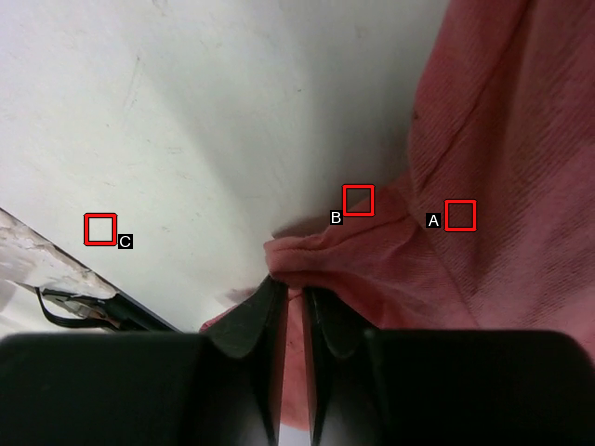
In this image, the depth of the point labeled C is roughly 6.4in.
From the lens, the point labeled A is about 3.4in away.
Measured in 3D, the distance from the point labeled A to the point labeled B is 1.2in.
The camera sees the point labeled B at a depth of 4.2in.
